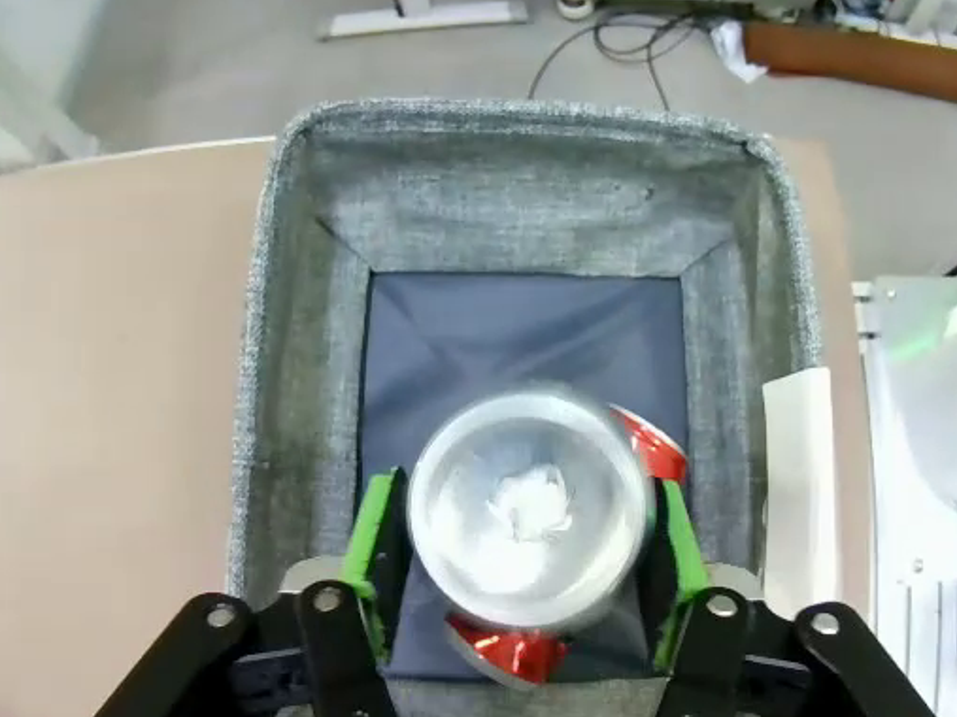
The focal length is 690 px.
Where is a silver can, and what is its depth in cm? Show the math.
Location: (531, 497)
Endpoints: (473, 617), (584, 396)
Apparent size = sqrt((584 - 473)^2 + (617 - 396)^2) = 247 px
True size: about 4.7 cm
Depth = focal length * true size / apparent size = 690 * 4.7 / 247 = 13.1 cm
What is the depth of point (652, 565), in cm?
12.6
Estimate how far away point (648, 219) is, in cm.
34.0
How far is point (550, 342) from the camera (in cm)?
34.6
